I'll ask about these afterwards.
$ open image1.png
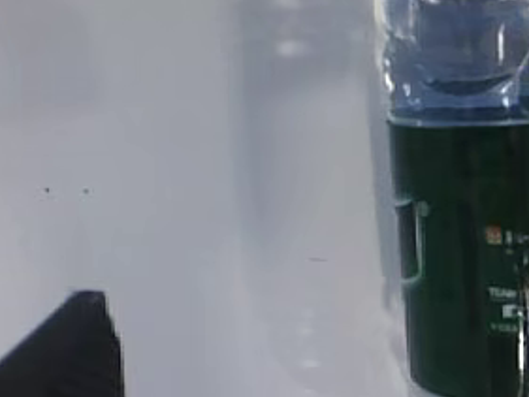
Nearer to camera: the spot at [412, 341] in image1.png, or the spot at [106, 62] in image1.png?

spot at [412, 341] in image1.png

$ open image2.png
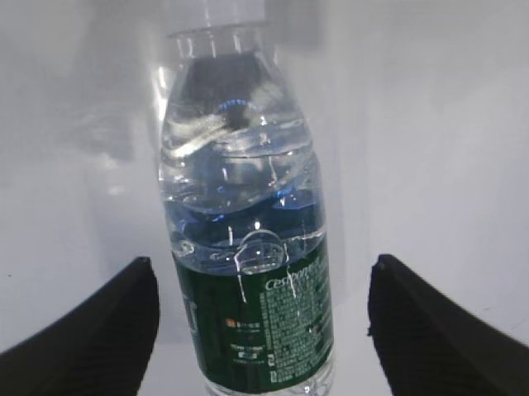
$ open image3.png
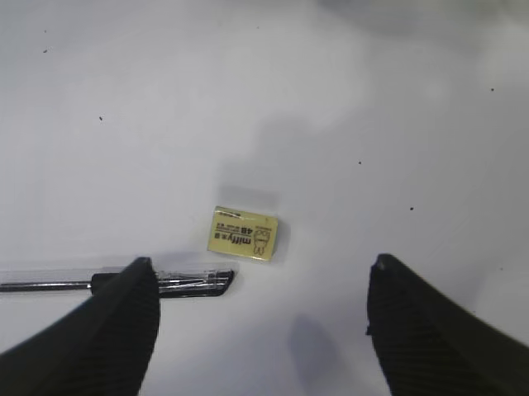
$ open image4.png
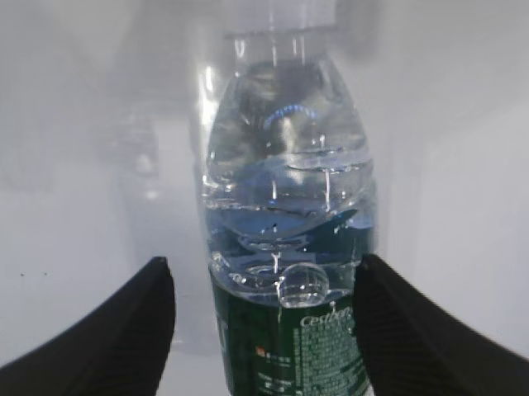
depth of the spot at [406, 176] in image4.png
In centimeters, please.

17.6

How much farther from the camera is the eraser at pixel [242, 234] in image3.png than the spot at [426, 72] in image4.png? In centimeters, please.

4.1

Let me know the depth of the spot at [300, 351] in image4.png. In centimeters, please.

13.2

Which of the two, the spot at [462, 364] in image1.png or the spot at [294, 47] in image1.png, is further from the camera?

spot at [294, 47] in image1.png

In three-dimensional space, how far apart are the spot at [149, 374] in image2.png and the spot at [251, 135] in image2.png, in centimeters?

15.7

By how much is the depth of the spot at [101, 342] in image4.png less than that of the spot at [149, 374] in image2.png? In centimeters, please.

14.3

